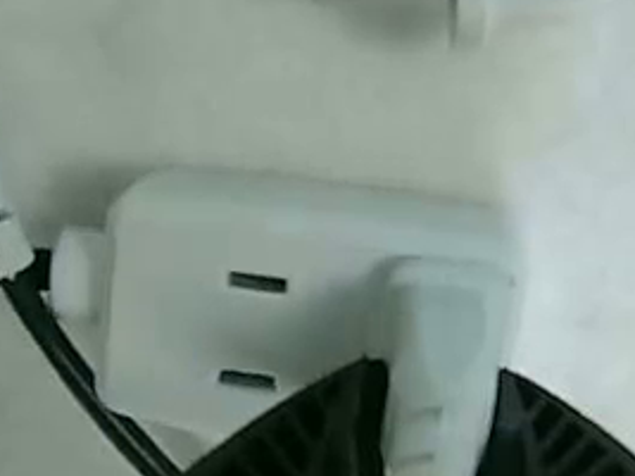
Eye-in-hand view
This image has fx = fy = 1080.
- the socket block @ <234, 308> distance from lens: 144 millimetres
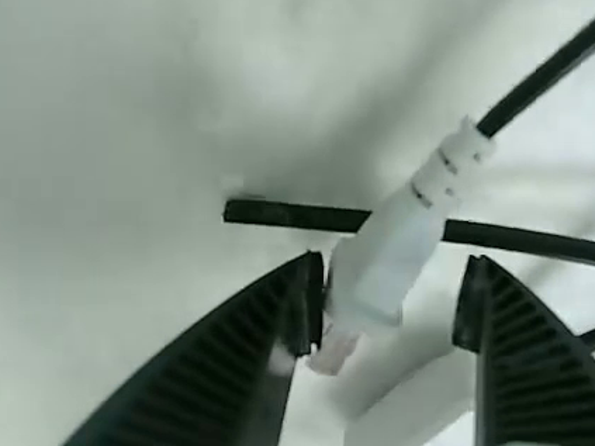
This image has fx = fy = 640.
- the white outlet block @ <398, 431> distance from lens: 167 millimetres
